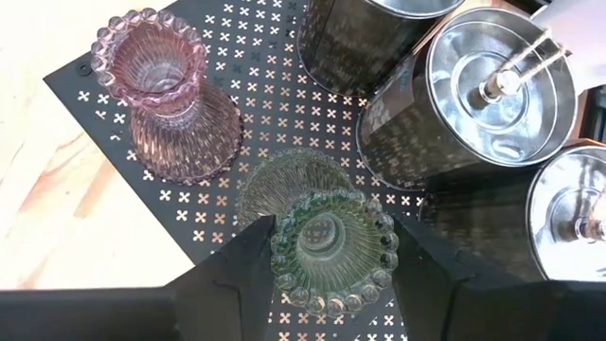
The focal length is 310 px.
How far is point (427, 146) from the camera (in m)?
0.149
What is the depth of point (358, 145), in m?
0.216
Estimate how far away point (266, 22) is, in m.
0.221
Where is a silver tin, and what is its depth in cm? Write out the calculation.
Position in the image: (432, 133)
Edge pixels: (446, 26), (478, 172)
Size in pixels = √((478 - 446)² + (172 - 26)²) = 149 px
Real size ≈ 6.9 cm
Depth = focal length × real size / size in pixels = 310 × 6.9 / 149 = 14.4 cm
